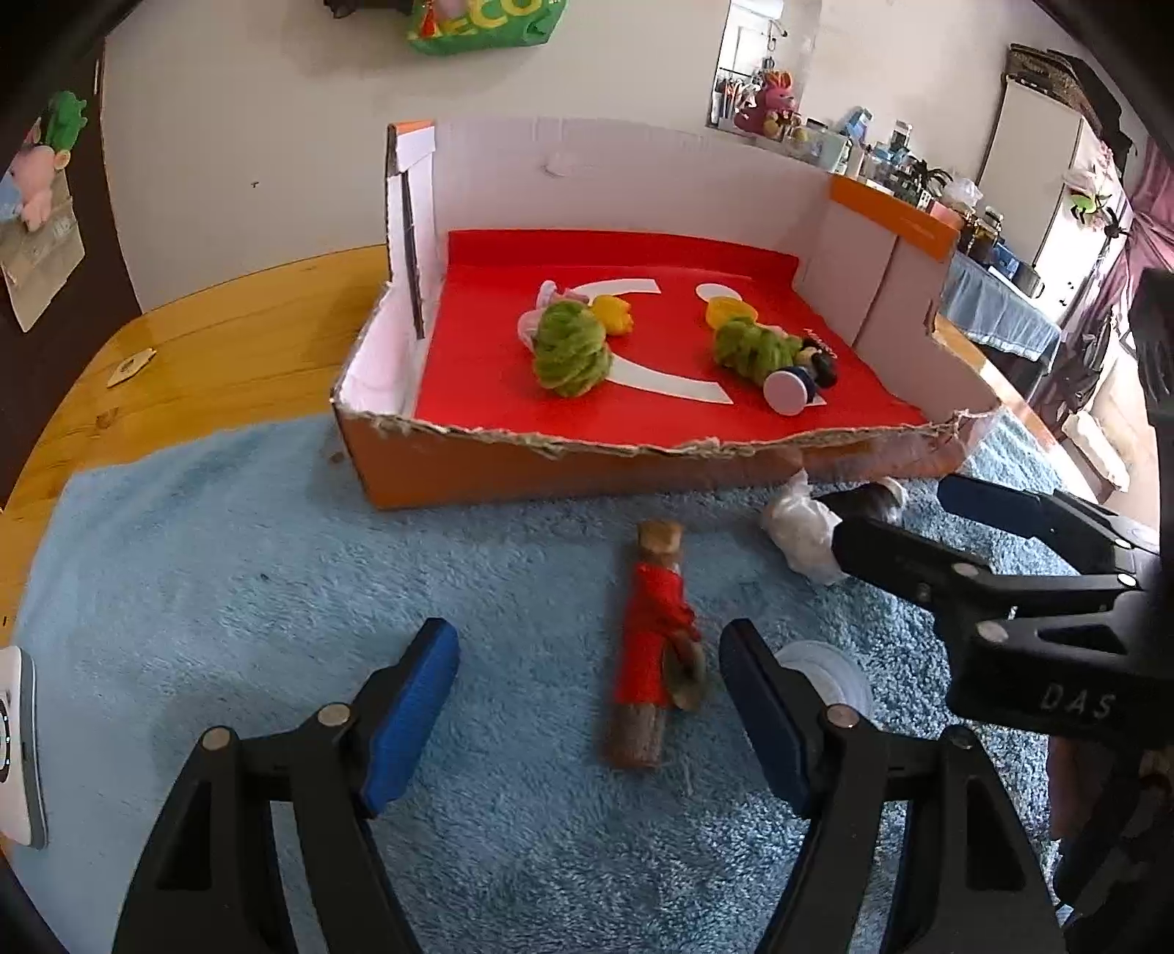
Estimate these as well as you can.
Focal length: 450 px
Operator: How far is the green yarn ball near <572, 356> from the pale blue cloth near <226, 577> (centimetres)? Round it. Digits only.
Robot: 15
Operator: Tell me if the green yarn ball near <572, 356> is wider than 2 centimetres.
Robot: Yes.
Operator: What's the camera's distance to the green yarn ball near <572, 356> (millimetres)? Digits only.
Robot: 163
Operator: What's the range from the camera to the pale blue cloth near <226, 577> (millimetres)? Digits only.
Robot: 118
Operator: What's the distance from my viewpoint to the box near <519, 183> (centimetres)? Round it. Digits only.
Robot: 22
